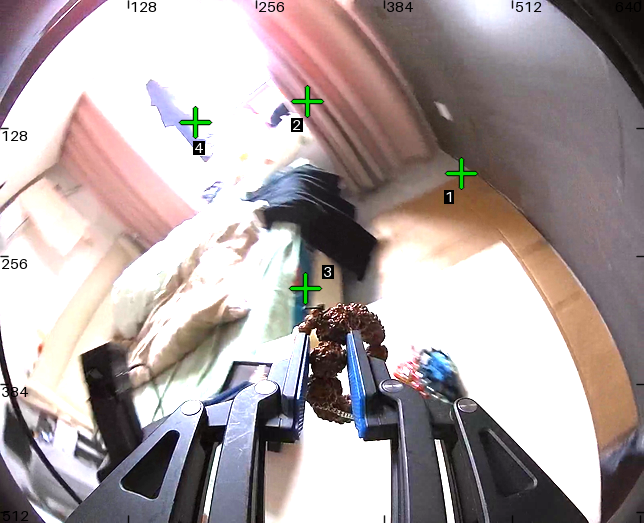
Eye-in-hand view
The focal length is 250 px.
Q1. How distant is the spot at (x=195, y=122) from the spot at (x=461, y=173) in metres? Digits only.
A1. 2.139

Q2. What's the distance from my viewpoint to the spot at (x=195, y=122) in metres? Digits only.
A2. 1.667

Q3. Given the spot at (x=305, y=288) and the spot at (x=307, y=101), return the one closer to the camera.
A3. spot at (x=305, y=288)

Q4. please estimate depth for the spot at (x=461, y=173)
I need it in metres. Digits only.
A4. 1.136

